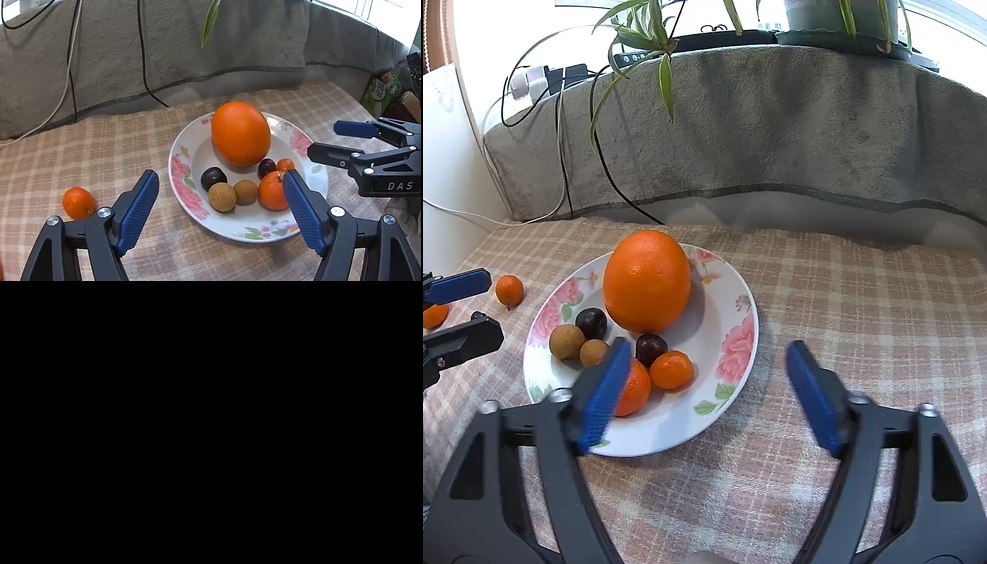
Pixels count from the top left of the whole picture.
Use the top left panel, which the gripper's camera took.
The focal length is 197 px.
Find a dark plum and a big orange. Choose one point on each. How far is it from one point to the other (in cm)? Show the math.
Dark plum: at (213, 178), depth ≈ 19.4 cm
Big orange: at (241, 133), depth ≈ 20.0 cm
Difference in the image plane ≈ 5.3 cm
Depth difference = 20.0 − 19.4 = 0.6 cm
Distance = √(difference in the image plane² + depth difference²) = √(5.3² + 0.6²) = 5.3 cm
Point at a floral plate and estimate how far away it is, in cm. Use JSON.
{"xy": [315, 172], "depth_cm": 20.6}
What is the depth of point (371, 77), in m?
0.625
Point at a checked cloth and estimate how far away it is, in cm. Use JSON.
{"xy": [96, 138], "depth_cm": 24.1}
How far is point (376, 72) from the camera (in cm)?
55.3
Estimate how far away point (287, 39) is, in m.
0.327
